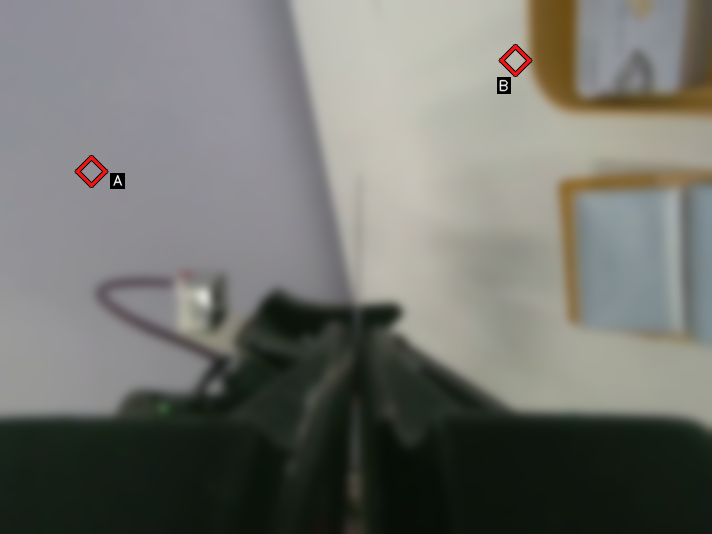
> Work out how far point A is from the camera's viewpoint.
28.2 inches
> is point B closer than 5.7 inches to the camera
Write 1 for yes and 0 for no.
0
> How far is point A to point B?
24.7 inches
